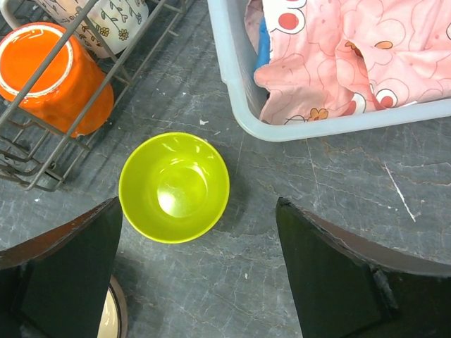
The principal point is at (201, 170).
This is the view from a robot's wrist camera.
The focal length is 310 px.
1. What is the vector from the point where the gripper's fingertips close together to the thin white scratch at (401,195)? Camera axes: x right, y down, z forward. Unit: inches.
(8.5, 0.4, 6.9)
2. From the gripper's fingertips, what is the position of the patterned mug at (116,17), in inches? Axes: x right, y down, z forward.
(-3.4, -6.8, 6.4)
